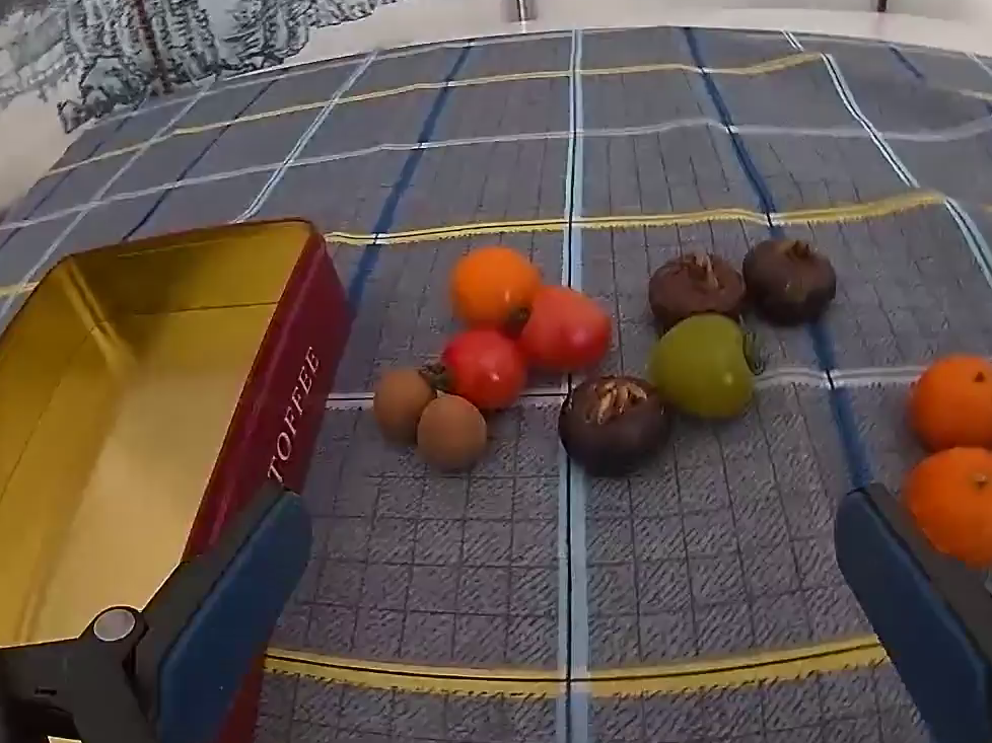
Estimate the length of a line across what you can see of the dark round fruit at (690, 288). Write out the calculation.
Physical size: about 3.8 cm
Edge pixels: (648, 298), (740, 278)
Apparent size = sqrt((740 - 648)^2 + (298 - 278)^2) = 94 px
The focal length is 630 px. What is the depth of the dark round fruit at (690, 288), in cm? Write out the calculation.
Depth = focal length * physical size / apparent size = 630 * 3.8 / 94 = 25.5 cm
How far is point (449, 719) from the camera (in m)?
0.146
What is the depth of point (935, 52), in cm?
51.7
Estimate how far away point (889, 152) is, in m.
0.360
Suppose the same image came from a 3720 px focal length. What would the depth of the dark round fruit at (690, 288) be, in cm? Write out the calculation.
Depth = focal length * physical size / apparent size = 3720 * 3.8 / 94 = 150.4 cm
